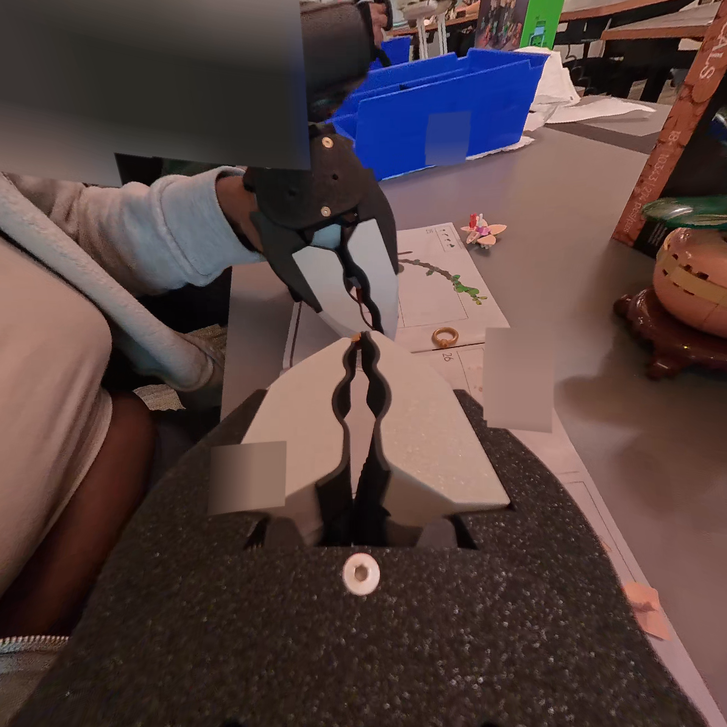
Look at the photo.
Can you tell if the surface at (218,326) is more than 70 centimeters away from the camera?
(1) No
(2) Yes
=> 1
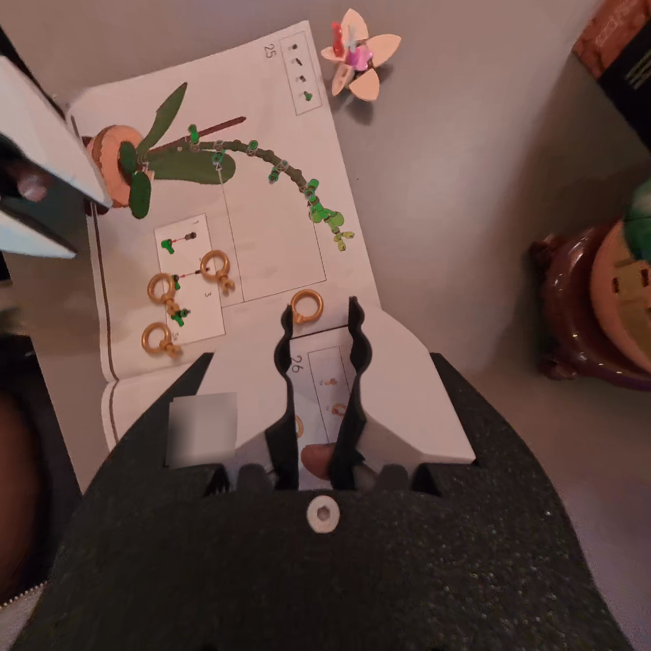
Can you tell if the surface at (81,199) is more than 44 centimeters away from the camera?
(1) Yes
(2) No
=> 2
